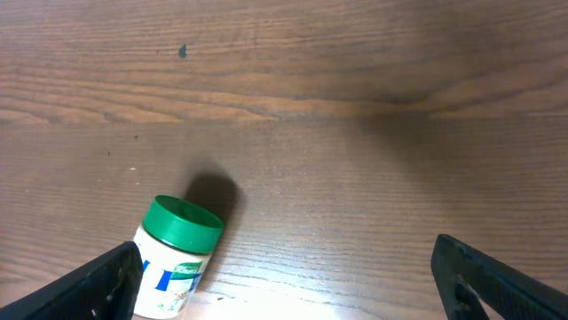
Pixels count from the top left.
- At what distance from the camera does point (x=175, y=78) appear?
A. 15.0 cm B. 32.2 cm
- B
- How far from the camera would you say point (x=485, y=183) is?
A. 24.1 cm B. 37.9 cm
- A
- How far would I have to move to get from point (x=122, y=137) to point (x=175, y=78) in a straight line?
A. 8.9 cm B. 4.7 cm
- A
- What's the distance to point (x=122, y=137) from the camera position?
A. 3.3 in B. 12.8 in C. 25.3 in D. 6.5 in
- B
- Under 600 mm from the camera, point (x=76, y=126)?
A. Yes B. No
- A
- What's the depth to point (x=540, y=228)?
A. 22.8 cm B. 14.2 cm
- A
